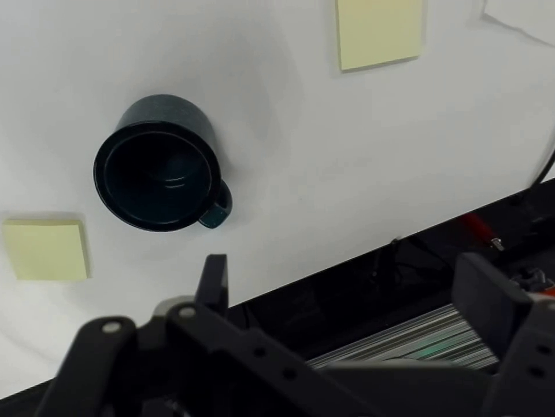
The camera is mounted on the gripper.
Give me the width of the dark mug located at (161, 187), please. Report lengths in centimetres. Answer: Measured across, the dark mug located at (161, 187) comes to 10.0 cm.
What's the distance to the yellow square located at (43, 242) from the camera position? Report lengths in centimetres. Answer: The camera sees the yellow square located at (43, 242) at a depth of 45.7 cm.
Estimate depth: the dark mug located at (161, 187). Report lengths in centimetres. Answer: In camera coordinates, the dark mug located at (161, 187) has a depth of 41.0 cm.
